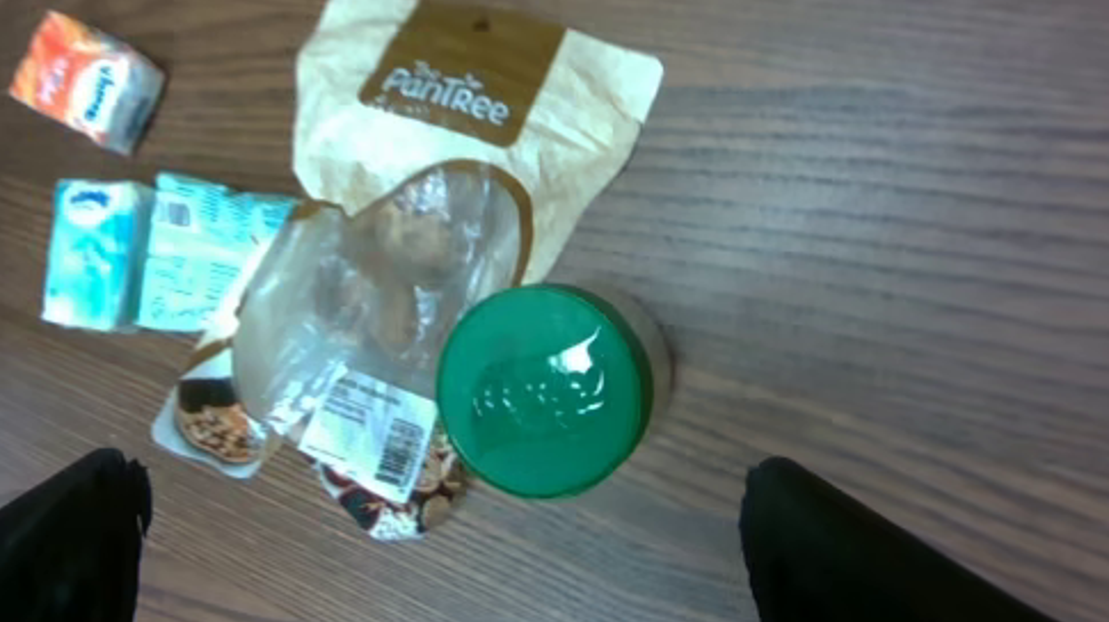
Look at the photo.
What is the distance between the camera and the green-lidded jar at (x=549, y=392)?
22.5cm
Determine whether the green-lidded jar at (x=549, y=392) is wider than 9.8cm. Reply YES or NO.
NO
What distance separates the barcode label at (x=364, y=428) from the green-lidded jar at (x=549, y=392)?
8.5cm
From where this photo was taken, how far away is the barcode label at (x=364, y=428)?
27.7cm
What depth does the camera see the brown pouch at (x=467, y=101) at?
29.5cm
